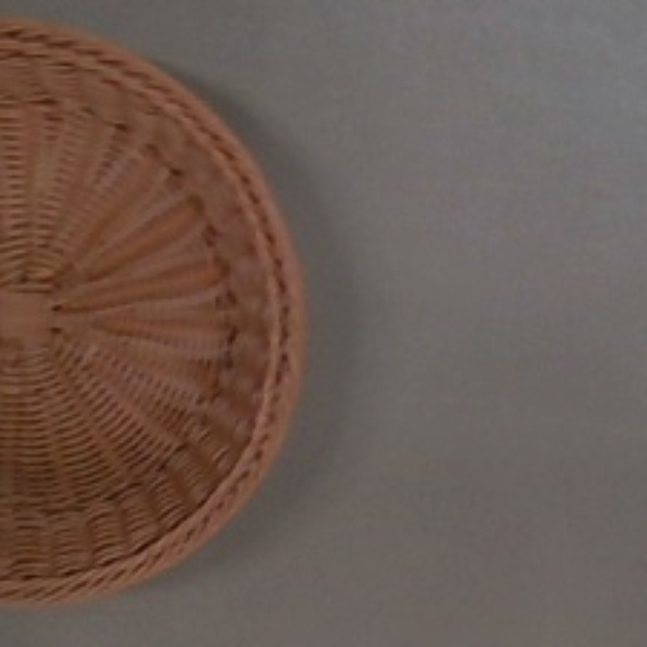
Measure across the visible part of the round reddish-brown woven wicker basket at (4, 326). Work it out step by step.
Real span ≈ 29.0 cm
Opposite edges: (4, 21), (4, 602)
Span in pixels = 602 − 21 = 581 px
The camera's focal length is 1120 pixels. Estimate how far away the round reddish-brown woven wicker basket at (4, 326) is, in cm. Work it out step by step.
Depth = focal length × real span ÷ span in pixels = 1120 × 29.0 ÷ 581 = 55.9 cm
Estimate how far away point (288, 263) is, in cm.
54.5
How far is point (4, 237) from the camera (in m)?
0.580
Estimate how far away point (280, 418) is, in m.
0.561
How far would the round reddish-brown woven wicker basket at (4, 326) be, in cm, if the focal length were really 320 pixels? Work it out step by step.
Depth = focal length × real span ÷ span in pixels = 320 × 29.0 ÷ 581 = 16.0 cm
